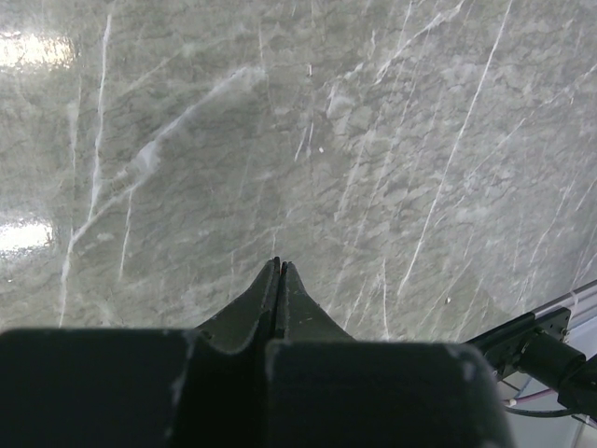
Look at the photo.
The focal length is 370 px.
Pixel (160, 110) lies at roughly 214 mm from the camera.
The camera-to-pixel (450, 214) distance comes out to 363 mm.
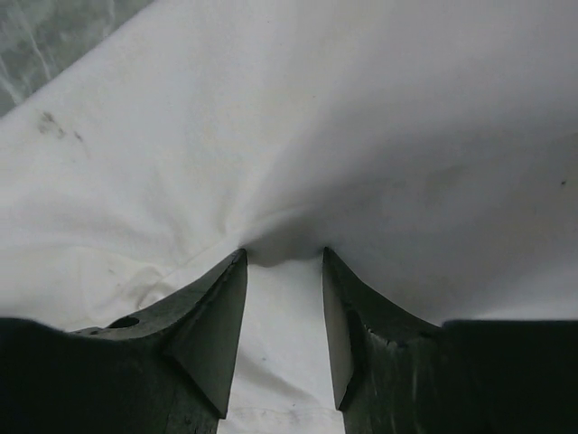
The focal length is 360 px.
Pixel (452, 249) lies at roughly 134 mm from the camera.
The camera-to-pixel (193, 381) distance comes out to 75 mm.
